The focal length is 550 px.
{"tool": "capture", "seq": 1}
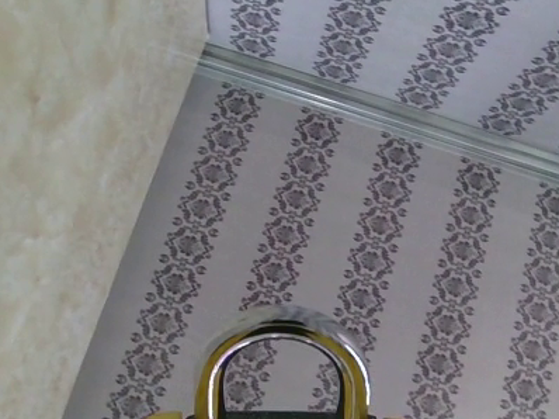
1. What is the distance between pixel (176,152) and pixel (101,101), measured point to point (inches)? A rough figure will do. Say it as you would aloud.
Fourteen inches.
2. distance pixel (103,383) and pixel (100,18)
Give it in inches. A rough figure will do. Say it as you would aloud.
Nineteen inches.
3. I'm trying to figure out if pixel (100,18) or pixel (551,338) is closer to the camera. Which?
Pixel (100,18).
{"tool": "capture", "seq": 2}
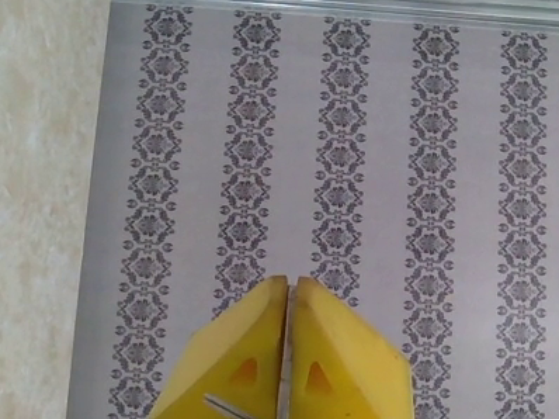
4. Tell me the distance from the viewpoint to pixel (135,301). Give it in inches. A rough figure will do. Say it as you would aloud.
Thirty inches.
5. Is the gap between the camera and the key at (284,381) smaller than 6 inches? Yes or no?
Yes.
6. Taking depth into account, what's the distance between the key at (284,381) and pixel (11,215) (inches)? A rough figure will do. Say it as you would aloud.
Nineteen inches.
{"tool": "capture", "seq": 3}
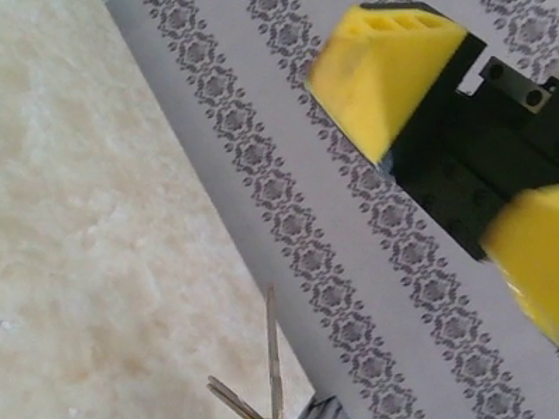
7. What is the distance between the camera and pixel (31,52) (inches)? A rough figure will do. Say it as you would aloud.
Twenty-two inches.
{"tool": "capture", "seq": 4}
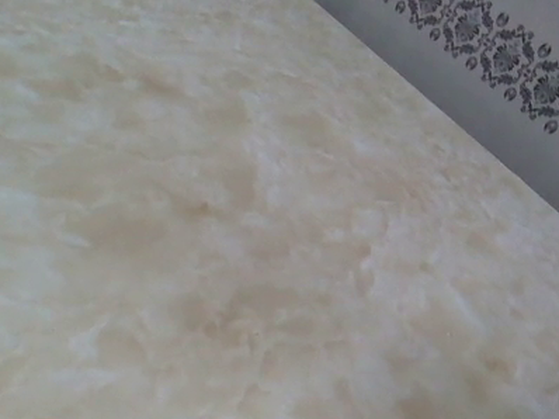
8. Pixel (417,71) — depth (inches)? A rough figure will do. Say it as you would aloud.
Twenty-eight inches.
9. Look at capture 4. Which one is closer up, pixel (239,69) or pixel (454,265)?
Pixel (454,265).
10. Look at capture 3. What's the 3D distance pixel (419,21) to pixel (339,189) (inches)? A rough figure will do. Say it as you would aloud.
Twenty-four inches.
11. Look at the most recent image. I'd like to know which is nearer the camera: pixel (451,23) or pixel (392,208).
Pixel (392,208).
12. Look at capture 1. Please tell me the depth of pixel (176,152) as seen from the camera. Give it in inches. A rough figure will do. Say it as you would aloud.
Thirty-four inches.
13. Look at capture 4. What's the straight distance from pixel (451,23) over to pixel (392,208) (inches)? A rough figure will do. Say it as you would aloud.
Thirteen inches.
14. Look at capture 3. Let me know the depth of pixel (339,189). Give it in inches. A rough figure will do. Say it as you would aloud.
Thirty-one inches.
